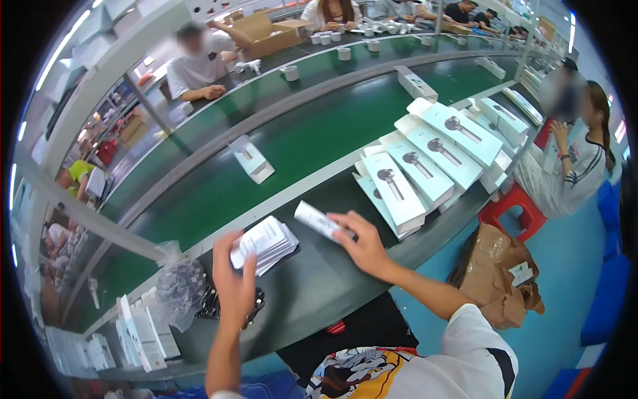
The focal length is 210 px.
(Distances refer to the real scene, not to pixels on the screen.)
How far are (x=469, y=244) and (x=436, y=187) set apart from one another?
2.964 ft

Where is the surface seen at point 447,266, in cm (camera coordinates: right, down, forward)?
(74.5, 35.4, 102.6)

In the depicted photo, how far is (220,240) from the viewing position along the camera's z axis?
0.26 meters

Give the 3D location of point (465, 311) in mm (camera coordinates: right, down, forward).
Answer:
(269, 198, 279)

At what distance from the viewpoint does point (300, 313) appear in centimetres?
43.2

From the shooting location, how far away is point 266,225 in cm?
40.3

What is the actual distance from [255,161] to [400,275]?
0.43m

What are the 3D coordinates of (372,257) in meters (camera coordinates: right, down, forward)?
(0.081, 0.084, 0.326)

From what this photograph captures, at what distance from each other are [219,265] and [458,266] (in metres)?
1.14

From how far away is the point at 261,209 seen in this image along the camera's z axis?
508 millimetres

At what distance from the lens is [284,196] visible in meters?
0.51

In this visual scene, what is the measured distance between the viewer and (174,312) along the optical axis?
34.0 centimetres

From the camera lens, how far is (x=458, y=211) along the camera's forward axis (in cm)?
45.0

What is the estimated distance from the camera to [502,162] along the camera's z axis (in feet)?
1.19

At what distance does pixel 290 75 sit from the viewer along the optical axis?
0.76m

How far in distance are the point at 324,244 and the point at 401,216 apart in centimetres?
19.3
